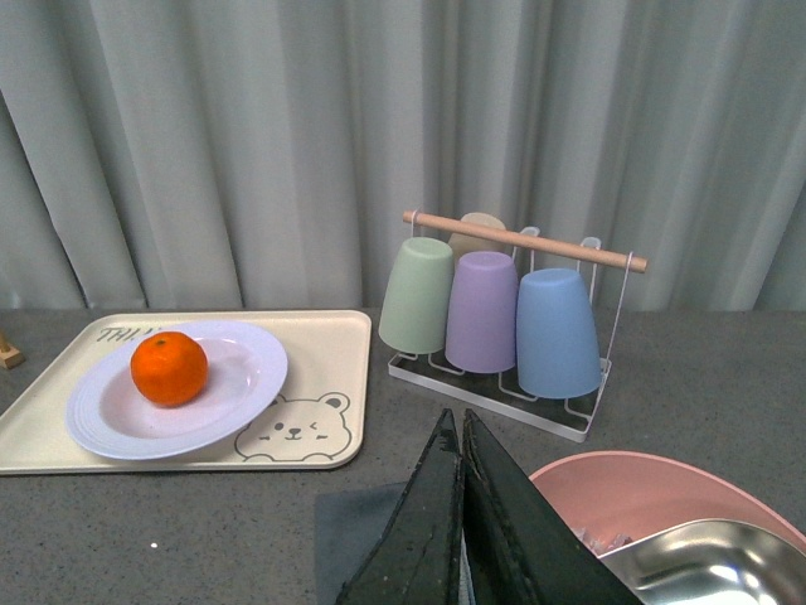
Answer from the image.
To drag the pink bowl at (x=608, y=494) across to the orange at (x=169, y=362), does it go up or down in the image?
up
To end up at the pink bowl at (x=608, y=494), should the orange at (x=169, y=362) be nudged left or right?
right
Is the 4.1 cm opening of the gripper wide enough for the orange at (x=169, y=362)?
no
From the camera's view, to reach the plate at (x=110, y=419), which way must the pink bowl at (x=608, y=494) travel horizontally?
left
